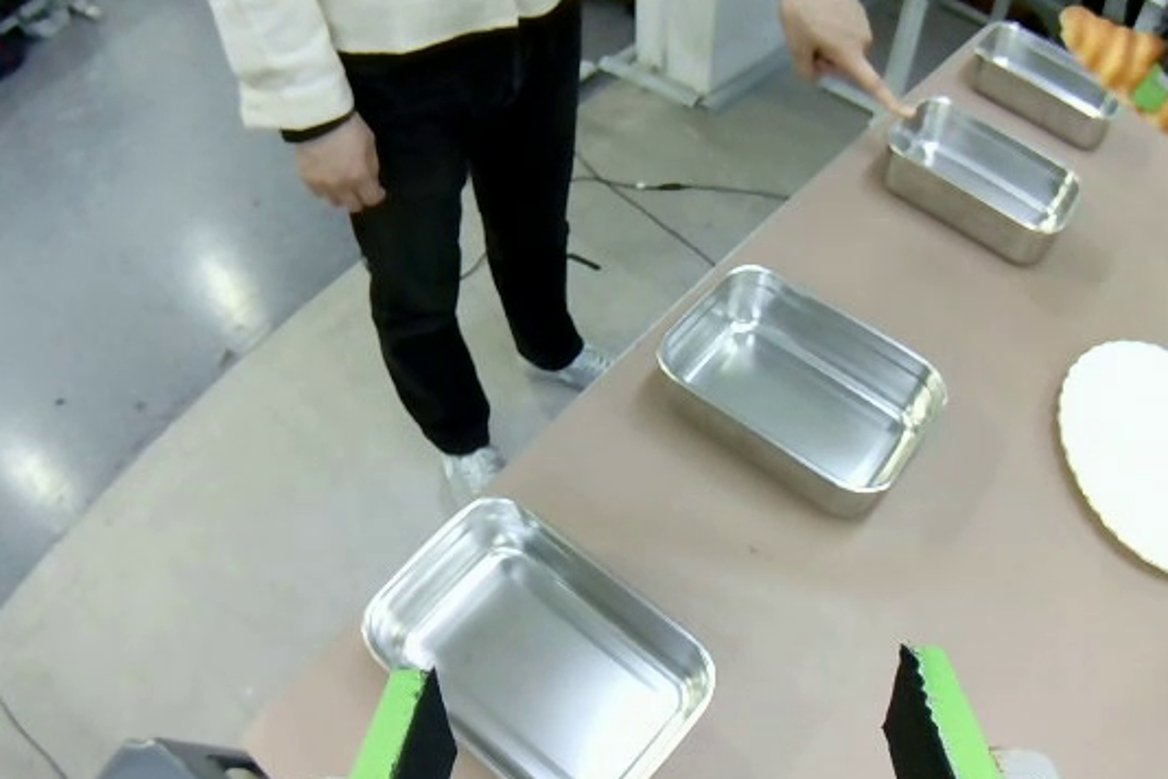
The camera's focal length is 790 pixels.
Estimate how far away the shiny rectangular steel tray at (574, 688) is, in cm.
46.3
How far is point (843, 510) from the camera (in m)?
0.51
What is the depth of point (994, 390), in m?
0.58
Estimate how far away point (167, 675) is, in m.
1.40
